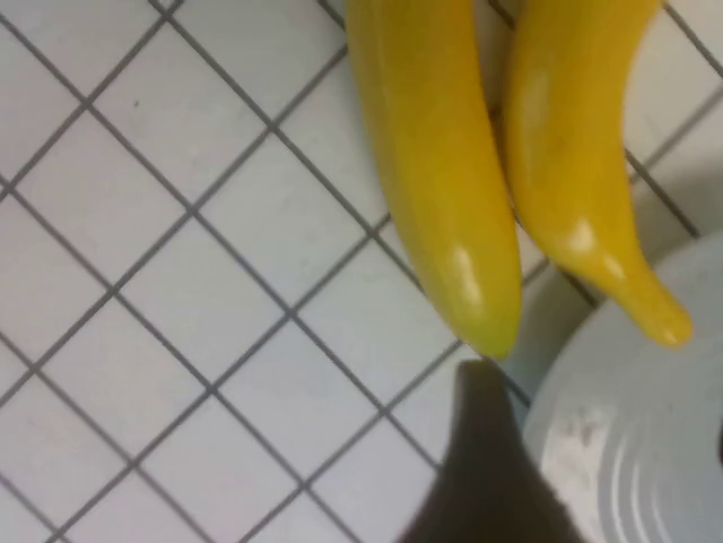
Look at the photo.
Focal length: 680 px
From the lens, the spot at <215, 134> is about 23.6 cm away.
Relative to the camera, the spot at <394, 460> sits at a depth of 25.0 cm.
The spot at <146, 195> appears at a camera distance of 23.9 cm.
The distance from the camera to the spot at <594, 24> is 19.2 cm.
From the viewpoint of this photo, the spot at <536, 260> is 24.0 cm away.
In the comparison between the spot at <720, 431> and the spot at <150, 117>, the closer to the camera is the spot at <720, 431>.
The 3D distance between the spot at <594, 24> and the spot at <146, 195> comes to 15.3 cm.
